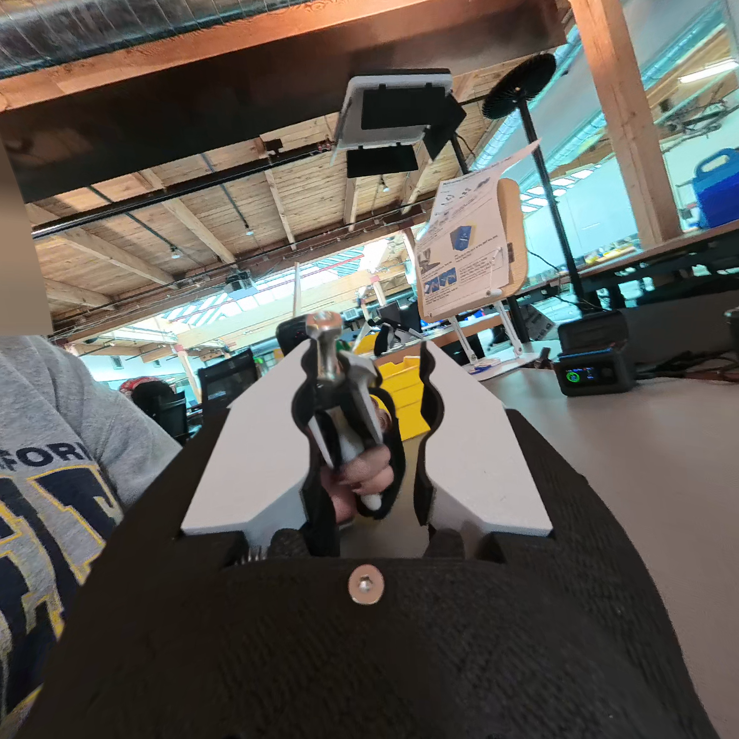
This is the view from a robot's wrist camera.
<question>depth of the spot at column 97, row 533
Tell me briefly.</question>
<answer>0.9ft or so.</answer>
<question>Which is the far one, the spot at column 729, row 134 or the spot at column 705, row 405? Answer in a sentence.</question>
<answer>My answer is the spot at column 729, row 134.</answer>
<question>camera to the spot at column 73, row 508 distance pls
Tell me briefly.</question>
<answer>Roughly 0.9ft.</answer>
